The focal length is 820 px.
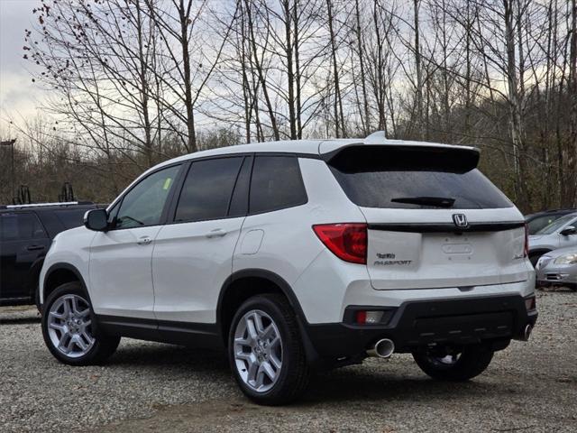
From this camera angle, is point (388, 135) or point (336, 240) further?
point (388, 135)

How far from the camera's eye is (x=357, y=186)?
526 centimetres

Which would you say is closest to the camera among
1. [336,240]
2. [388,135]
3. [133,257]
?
[336,240]

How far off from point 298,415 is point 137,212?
2617 millimetres

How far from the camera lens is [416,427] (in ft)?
15.9

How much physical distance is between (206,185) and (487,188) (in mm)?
2126

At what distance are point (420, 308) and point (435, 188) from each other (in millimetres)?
870

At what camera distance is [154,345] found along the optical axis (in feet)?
28.6

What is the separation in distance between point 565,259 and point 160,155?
9288 mm

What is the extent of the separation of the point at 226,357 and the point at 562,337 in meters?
3.76

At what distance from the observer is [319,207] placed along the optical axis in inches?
205

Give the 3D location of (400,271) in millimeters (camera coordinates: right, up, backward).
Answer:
(696, -338, -5082)

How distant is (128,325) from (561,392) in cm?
345

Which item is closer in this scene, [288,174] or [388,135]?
[288,174]

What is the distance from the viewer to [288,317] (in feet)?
17.4

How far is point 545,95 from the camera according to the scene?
2636 cm

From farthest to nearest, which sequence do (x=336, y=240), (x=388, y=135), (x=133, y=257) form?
(x=388, y=135) → (x=133, y=257) → (x=336, y=240)

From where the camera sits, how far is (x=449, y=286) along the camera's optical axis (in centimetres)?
521

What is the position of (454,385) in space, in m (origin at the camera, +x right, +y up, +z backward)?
(1.28, -1.30, -6.32)

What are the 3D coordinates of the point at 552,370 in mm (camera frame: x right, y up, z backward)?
(2218, -1293, -6891)

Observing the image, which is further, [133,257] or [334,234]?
[133,257]

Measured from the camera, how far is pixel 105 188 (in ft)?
90.5

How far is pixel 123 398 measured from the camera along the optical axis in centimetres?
584
